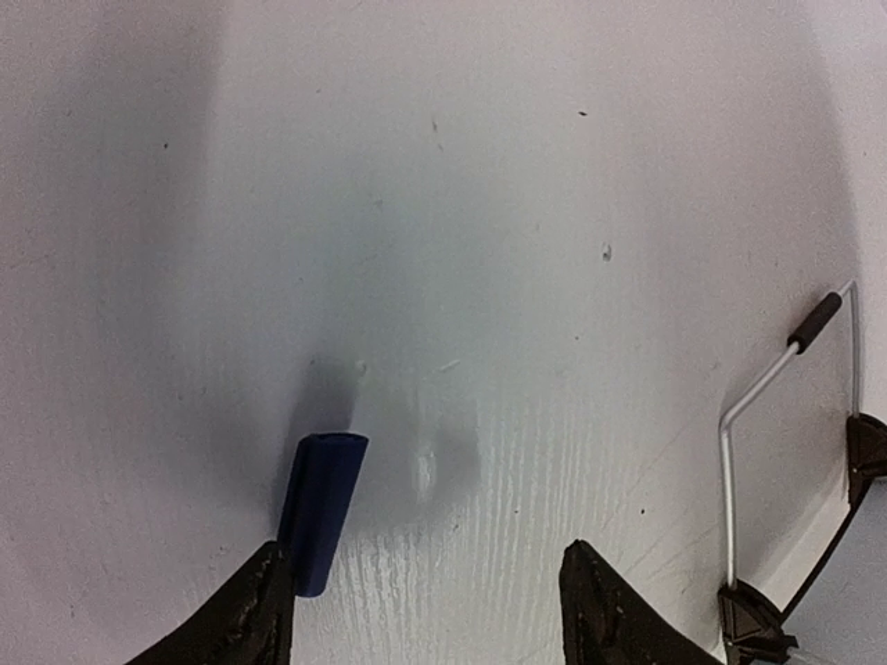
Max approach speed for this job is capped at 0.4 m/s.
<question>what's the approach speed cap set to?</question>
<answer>The approach speed is capped at 0.4 m/s.</answer>
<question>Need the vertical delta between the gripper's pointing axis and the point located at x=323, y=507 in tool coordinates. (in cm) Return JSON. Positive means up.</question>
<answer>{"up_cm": 0.6}</answer>
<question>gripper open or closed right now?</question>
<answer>Open, fingers apart.</answer>
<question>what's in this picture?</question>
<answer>A wrist-camera view of a scuffed white surface with a dark blue elongated object near the left gripper finger and a bent metal wire frame with a dark sleeve on the right.</answer>
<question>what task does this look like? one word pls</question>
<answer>Picking</answer>
